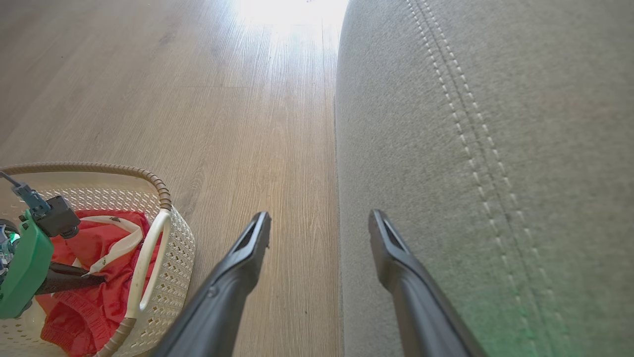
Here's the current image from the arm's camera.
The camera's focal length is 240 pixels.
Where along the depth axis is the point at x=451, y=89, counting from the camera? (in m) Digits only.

0.133

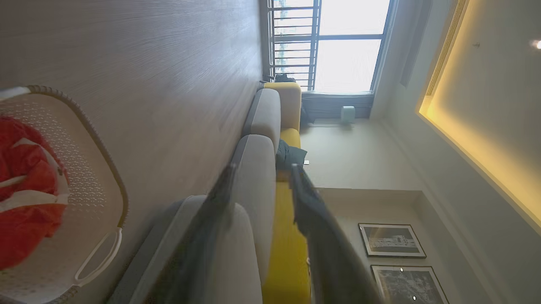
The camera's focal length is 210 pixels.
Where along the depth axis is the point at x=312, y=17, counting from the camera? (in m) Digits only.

3.118

